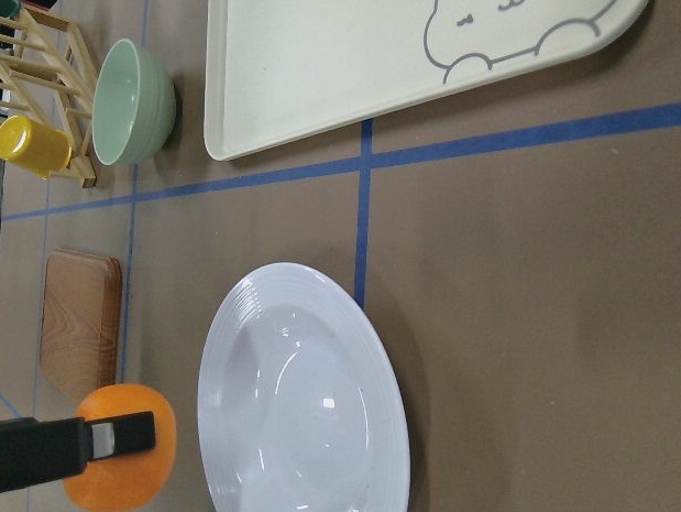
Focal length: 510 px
Q1. So which is further, the spot at (x=495, y=274) or the spot at (x=88, y=153)? Reply in plain English.
A1. The spot at (x=88, y=153), it's more distant.

Q2. Can you see whether the spot at (x=415, y=497) or the spot at (x=69, y=322) is farther from the camera? Reply in plain English.
A2. The spot at (x=69, y=322).

Q3. Estimate the depth separation of the spot at (x=14, y=106) relative to the spot at (x=323, y=17). (in millimetres) Reply in plain English.
A3. Something like 393 millimeters.

Q4. What depth would a depth sensor at the camera report for the spot at (x=402, y=142) (millimetres)? Reply in plain English.
A4. 324 millimeters or so.

